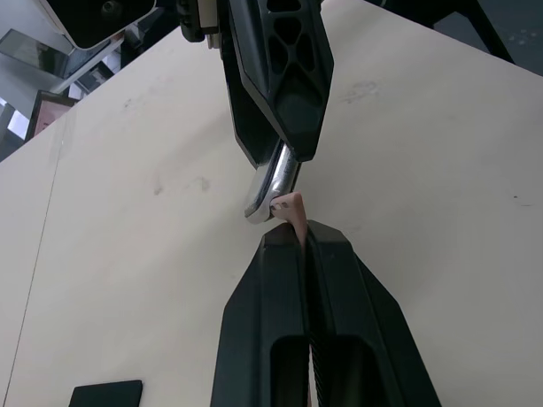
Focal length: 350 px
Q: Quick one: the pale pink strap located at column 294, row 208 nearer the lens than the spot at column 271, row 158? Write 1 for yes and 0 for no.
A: 1
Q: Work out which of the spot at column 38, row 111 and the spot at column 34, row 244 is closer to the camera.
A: The spot at column 34, row 244.
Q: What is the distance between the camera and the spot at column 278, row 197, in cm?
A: 9.8 centimeters.
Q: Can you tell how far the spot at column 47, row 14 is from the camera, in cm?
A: 12.7 centimeters.
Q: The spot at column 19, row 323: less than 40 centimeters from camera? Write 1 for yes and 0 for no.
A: 1
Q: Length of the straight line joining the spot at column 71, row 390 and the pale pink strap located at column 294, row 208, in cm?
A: 22.4 centimeters.
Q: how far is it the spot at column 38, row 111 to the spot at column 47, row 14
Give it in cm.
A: 90.1 centimeters.
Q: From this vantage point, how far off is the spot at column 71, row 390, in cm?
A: 22.2 centimeters.
